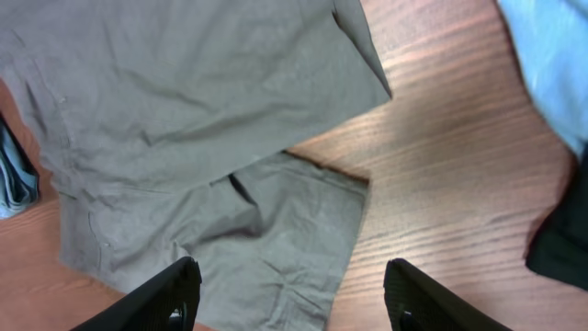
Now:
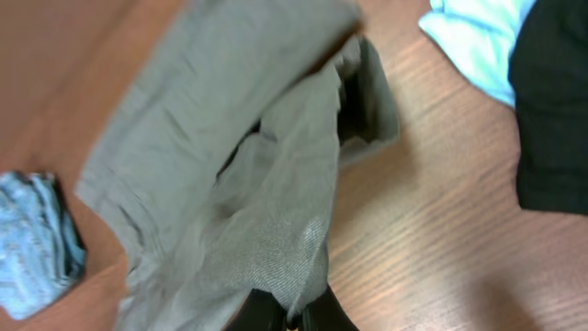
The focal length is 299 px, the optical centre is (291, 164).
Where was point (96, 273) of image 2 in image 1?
[52, 199]
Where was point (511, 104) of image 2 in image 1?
[576, 151]
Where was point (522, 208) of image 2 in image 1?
[527, 266]
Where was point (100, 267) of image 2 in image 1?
[55, 195]
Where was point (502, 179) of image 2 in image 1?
[518, 229]
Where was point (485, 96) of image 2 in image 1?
[544, 125]
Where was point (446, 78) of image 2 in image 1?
[501, 84]
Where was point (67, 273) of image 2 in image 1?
[17, 199]
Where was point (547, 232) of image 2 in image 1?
[542, 292]
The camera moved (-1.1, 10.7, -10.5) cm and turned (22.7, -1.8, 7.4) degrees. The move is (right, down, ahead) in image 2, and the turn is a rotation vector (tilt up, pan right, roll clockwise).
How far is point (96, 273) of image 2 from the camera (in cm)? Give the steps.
In image 1: (52, 199)
Lens distortion: small
Corrected for the turn = (52, 199) rotated by (-22.7, 1.8, -7.4) degrees = (46, 366)
Shift in y = 366 - 273 = 93 px
Pixels from centre = 366 - 164 = 202 px
Depth = (focal length × move down - pixels from centre × move ahead) / shift = (299 × 10.7 - 202 × (-10.5)) / 93 = (3199.3 - (-2121)) / 93 = 5320.3 / 93 = 57.2 cm
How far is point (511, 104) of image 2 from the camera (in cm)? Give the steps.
In image 1: (576, 151)
Lens distortion: small
Corrected for the turn = (576, 151) rotated by (-22.7, 1.8, -7.4) degrees = (610, 234)
Shift in y = 234 - 104 = 130 px
Pixels from centre = 234 - 164 = 70 px
Depth = (focal length × move down - pixels from centre × move ahead) / shift = (299 × 10.7 - 70 × (-10.5)) / 130 = (3199.3 - (-735)) / 130 = 3934.3 / 130 = 30.3 cm
